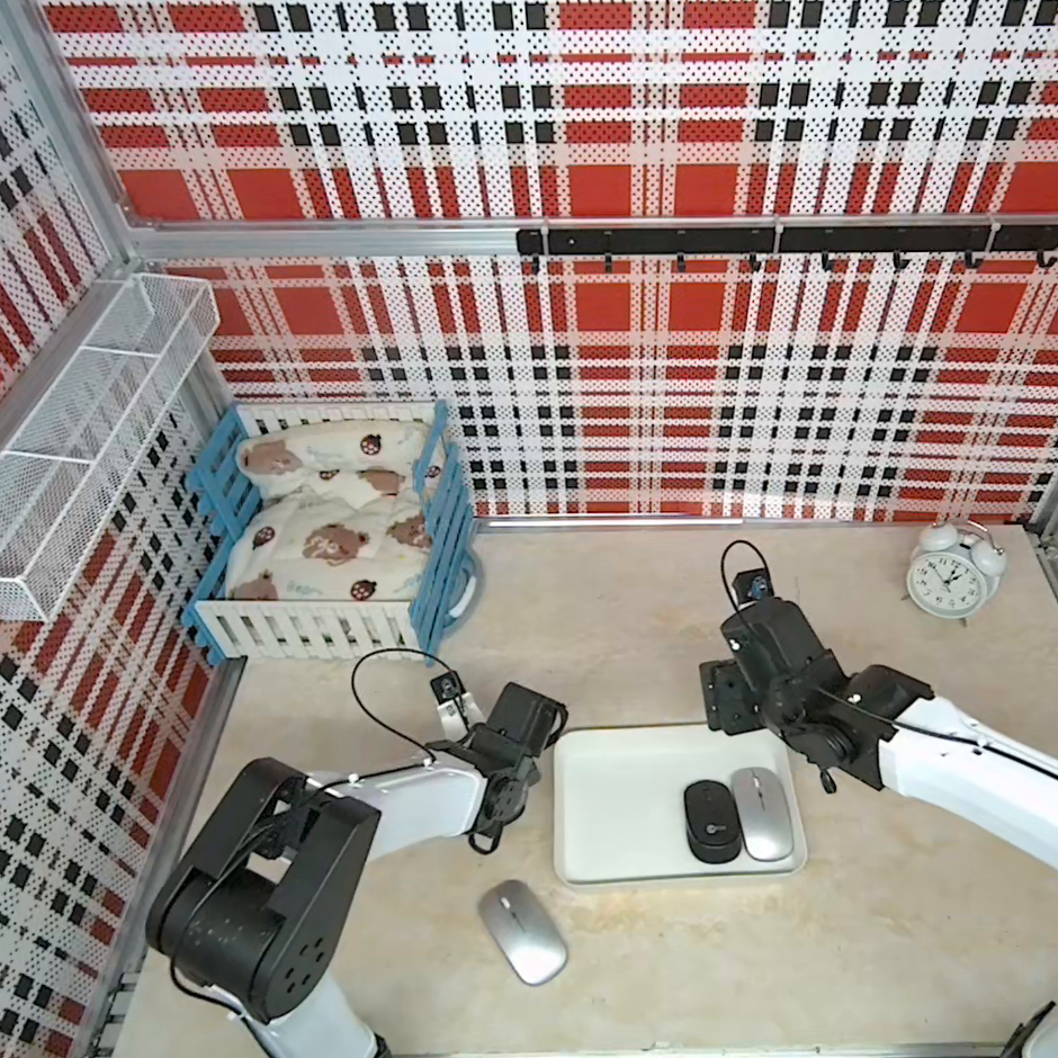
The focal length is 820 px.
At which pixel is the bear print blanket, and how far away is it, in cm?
(289, 545), 108.8 cm
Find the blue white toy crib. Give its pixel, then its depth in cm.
(319, 529), 110.4 cm
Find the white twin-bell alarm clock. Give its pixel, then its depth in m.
(955, 573), 1.065 m
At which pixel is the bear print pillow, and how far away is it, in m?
(380, 458), 1.094 m
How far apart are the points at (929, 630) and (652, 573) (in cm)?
38.6
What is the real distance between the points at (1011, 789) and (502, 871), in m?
0.57
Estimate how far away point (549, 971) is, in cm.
83.8
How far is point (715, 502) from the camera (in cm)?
127.4
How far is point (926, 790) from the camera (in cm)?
56.3
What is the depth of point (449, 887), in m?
0.90
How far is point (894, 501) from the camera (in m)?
1.26
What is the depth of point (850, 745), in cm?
59.4
